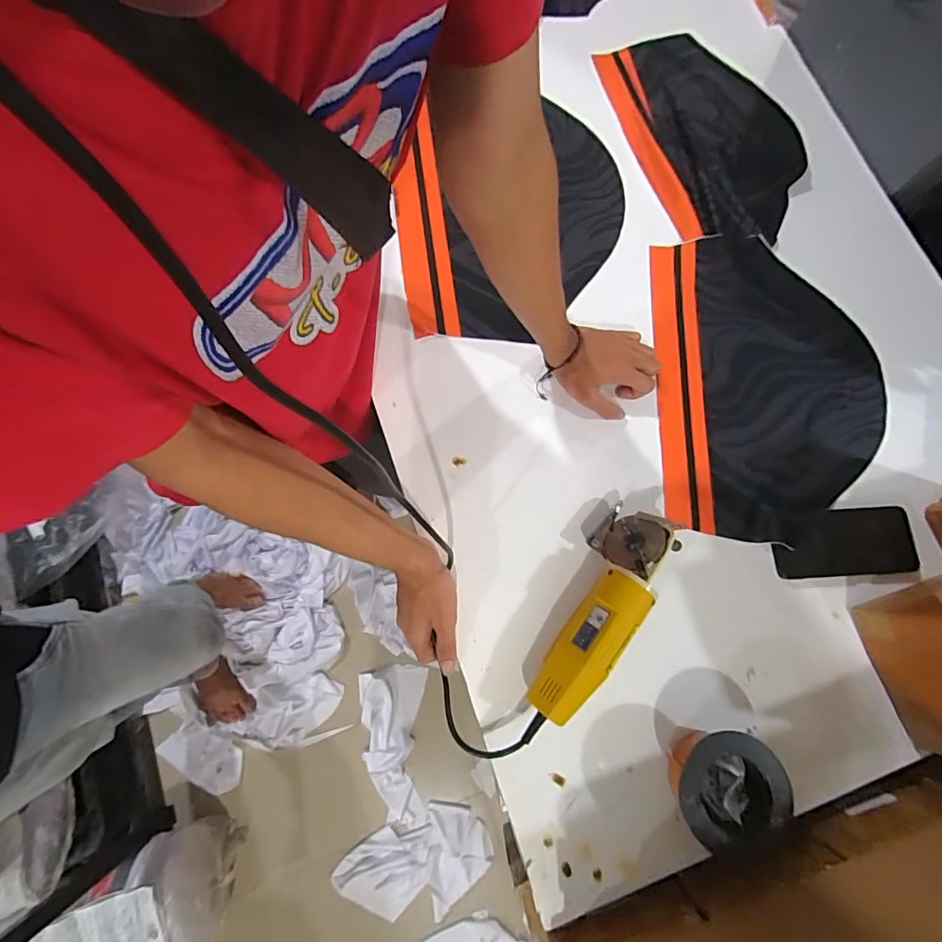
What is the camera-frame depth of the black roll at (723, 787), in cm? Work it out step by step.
Opposite edges: (731, 731), (731, 858)
Real size across the line of sight: about 12.9 cm
Apparent size = 858 - 731 = 127 px
Focal length: about 480 px
Depth = focal length * real size / apparent size = 480 * 12.9 / 127 = 48.8 cm
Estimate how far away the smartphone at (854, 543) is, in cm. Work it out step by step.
Opposite edges: (772, 547), (914, 540)
Real size across the line of sight: about 16.8 cm
Apparent size = sqrt((914 - 772)^2 + (547 - 540)^2) = 142 px
Depth = focal length * real size / apparent size = 480 * 16.8 / 142 = 56.8 cm
